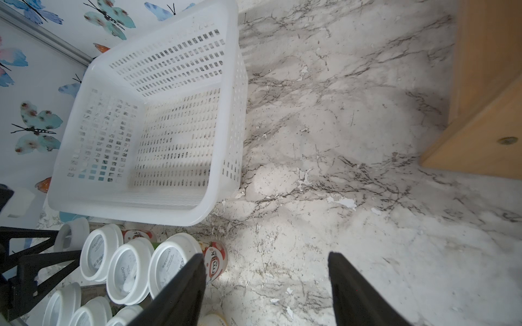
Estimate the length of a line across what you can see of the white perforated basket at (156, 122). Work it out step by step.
Real size ≈ 26.1 cm
Edges: (140, 221), (158, 29)
Size in the image = √((158 - 140)² + (221 - 29)²) = 193 px
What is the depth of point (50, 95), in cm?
58.7
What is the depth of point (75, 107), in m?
0.328
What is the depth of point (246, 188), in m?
0.272
